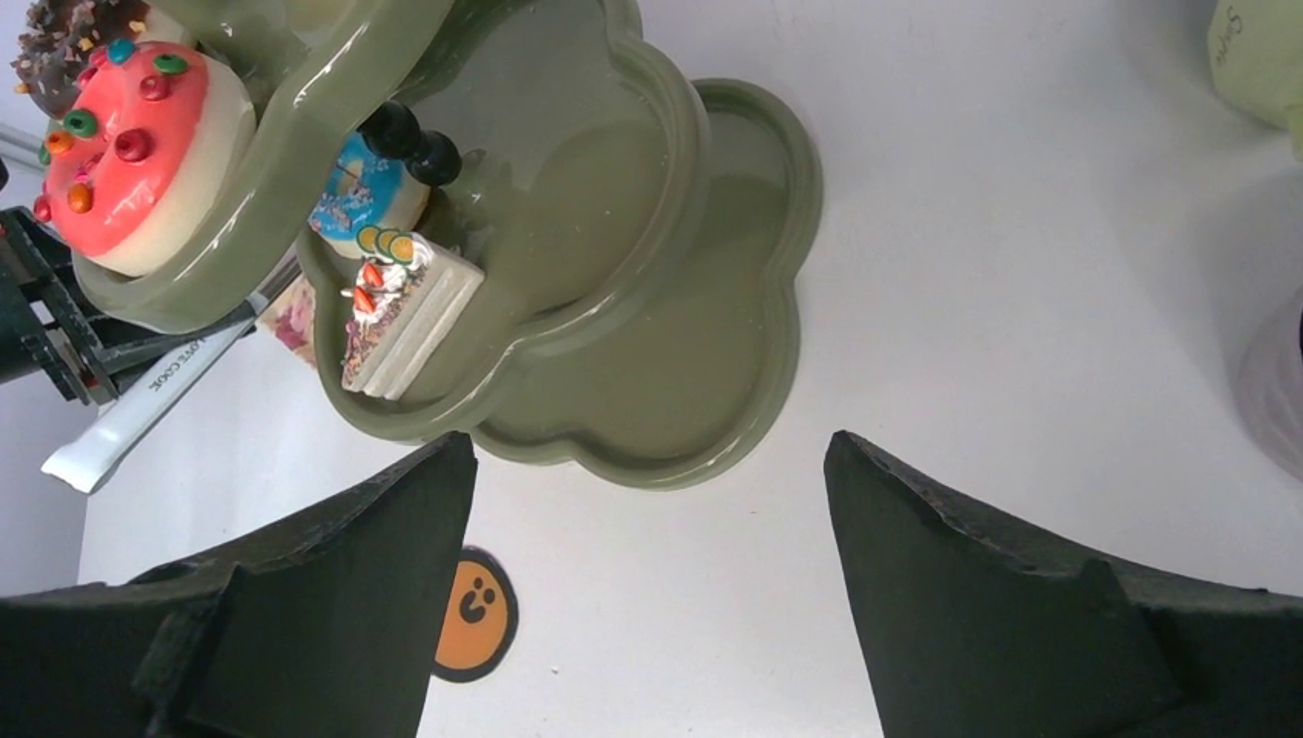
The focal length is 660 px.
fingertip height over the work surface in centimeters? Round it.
The fingertips are 21 centimetres off the work surface.
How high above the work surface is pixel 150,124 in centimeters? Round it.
Measured up from the work surface, pixel 150,124 is at 27 centimetres.
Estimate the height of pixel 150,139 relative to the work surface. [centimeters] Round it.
Pixel 150,139 is 27 centimetres above the work surface.
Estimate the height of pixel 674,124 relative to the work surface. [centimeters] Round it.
Measured up from the work surface, pixel 674,124 is at 14 centimetres.
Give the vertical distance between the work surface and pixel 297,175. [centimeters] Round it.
Relative to the work surface, the height of pixel 297,175 is 25 centimetres.
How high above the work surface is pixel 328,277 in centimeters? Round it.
Measured up from the work surface, pixel 328,277 is at 14 centimetres.
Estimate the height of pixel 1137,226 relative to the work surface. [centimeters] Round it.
Pixel 1137,226 is 0 centimetres above the work surface.
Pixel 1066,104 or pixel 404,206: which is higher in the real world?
The one that's higher is pixel 404,206.
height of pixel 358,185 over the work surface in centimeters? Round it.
Relative to the work surface, the height of pixel 358,185 is 16 centimetres.
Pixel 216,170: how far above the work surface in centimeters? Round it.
Relative to the work surface, the height of pixel 216,170 is 26 centimetres.
